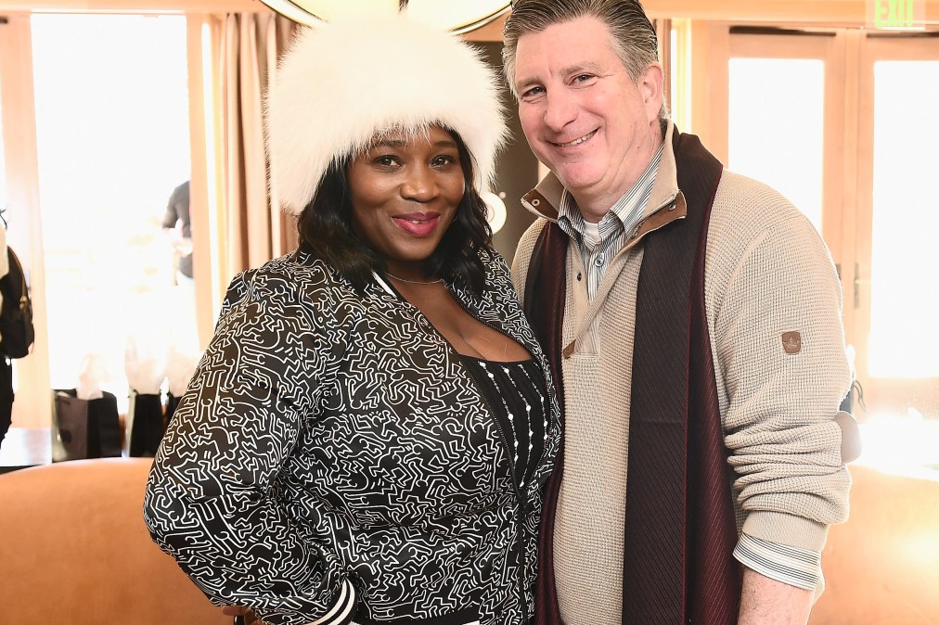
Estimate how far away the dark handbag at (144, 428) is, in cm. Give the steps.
Endpoints: (148, 394), (144, 457)
Actual span ≈ 18.8 cm
Span in pixels = √((148 - 144)² + (457 - 394)²) = 63 px
Focal length ≈ 1160 px
Depth = focal length · actual span / span in pixels = 1160 · 18.8 / 63 = 346.2 cm
